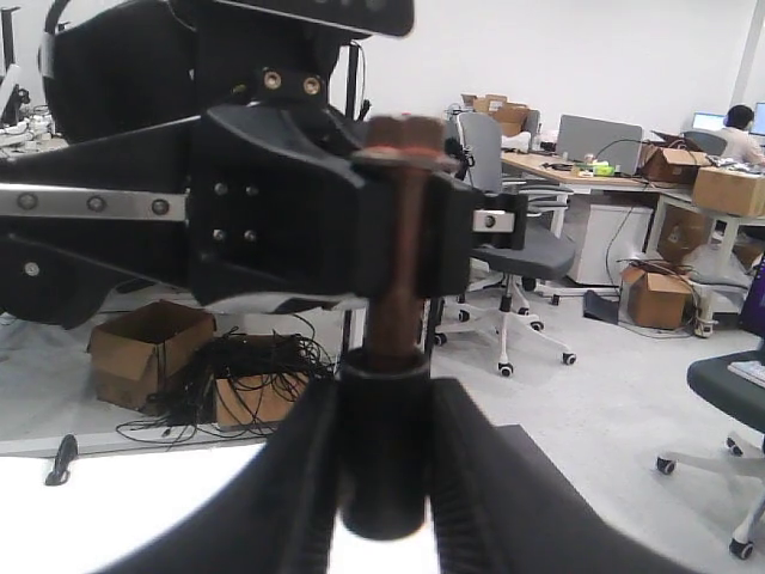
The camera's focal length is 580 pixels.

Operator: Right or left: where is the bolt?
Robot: left
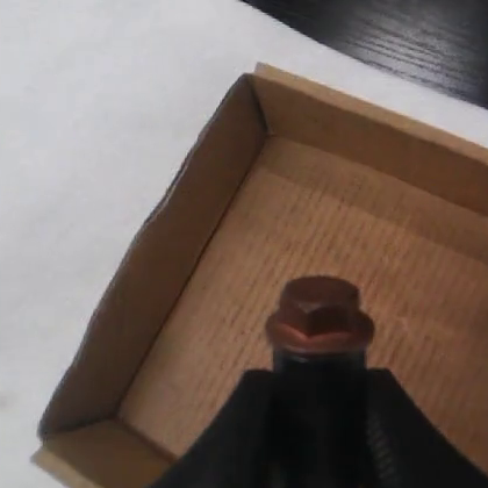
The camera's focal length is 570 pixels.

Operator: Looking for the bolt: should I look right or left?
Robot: right
